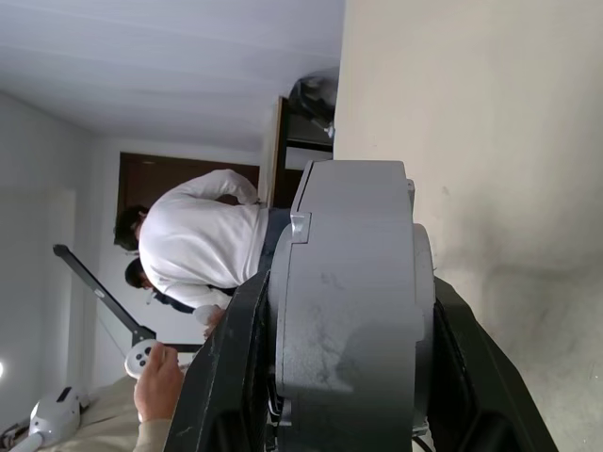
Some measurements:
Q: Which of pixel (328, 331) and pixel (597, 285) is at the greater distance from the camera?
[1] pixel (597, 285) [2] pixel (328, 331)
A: [1]
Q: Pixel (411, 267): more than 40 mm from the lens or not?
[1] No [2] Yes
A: [2]
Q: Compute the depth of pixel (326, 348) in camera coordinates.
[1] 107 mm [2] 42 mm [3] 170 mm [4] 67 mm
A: [4]
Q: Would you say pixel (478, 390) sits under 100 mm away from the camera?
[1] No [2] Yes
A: [2]
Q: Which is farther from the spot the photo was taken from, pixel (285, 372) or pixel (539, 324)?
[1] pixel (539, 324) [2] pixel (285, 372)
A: [1]
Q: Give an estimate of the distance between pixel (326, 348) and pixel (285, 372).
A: 8 mm
